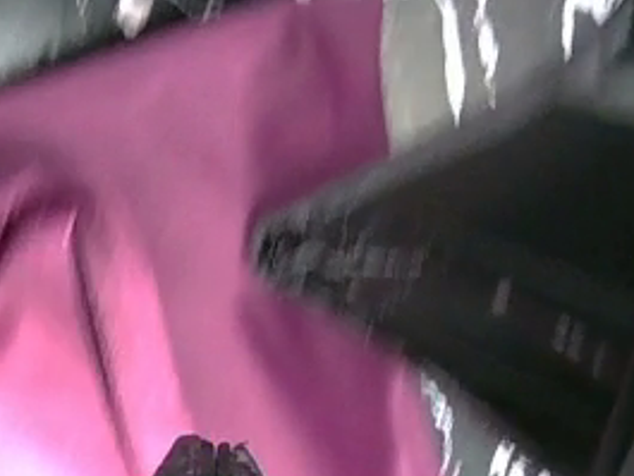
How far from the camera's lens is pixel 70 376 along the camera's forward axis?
16.8 centimetres

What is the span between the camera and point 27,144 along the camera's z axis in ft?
0.542

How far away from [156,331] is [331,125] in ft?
0.177

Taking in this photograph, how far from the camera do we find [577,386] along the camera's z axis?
0.476ft

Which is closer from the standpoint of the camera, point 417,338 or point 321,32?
point 417,338

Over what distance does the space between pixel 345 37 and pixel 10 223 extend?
79mm

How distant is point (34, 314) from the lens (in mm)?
163

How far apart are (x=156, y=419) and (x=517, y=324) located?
2.89 inches

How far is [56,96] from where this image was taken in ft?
0.553

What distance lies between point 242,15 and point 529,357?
8.6 cm

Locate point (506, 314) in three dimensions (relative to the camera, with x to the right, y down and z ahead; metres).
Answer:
(0.030, 0.012, 0.151)

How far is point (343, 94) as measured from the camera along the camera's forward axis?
0.195 m

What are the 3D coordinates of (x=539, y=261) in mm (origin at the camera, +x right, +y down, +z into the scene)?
(33, 4, 145)

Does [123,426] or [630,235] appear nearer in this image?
[630,235]

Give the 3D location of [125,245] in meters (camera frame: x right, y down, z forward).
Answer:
(-0.036, 0.001, 0.176)

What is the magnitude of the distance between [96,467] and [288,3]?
0.098m

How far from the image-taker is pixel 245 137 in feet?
0.600

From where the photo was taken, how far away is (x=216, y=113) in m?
0.181

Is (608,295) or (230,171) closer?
(608,295)

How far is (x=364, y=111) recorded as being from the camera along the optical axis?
19.9 centimetres

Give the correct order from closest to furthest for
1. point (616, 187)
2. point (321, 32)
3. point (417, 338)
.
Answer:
point (616, 187) → point (417, 338) → point (321, 32)

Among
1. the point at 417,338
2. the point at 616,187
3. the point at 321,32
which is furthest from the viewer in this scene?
the point at 321,32

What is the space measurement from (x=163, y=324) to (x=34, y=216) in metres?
0.035
